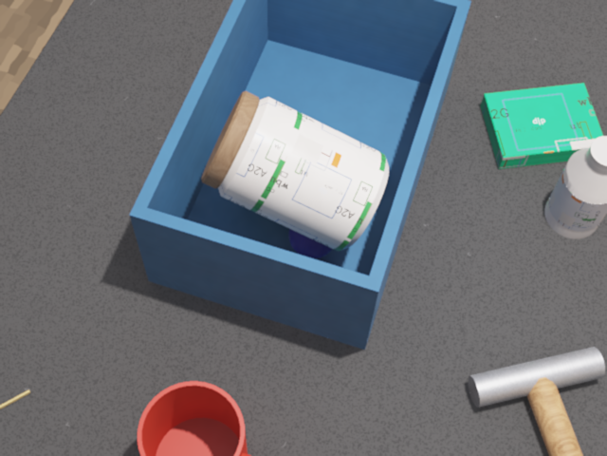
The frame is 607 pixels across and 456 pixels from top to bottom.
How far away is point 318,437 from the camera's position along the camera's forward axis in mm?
748

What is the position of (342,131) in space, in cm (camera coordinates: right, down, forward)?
(3.8, -9.3, 88.8)

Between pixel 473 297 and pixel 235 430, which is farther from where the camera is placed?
pixel 473 297

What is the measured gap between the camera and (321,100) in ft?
2.97

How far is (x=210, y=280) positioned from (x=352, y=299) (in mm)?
130

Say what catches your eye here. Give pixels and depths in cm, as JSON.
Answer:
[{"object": "jar", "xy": [297, 171], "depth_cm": 69.5}, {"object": "hammer", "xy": [542, 391], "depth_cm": 74.5}]

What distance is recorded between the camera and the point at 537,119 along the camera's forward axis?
878 millimetres

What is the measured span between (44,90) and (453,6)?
1.331 feet

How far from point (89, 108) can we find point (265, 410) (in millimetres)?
350

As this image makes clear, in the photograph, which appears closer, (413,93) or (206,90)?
(206,90)

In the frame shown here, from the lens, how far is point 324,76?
91.9 cm

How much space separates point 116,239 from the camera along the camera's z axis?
82.9 centimetres

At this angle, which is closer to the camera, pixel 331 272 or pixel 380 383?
pixel 331 272

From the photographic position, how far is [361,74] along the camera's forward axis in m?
0.92

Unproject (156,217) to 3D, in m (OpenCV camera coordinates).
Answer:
(-0.113, -0.008, 0.705)

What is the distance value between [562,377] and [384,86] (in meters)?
0.34

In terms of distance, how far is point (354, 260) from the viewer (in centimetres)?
82.2

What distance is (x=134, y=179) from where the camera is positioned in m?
0.86
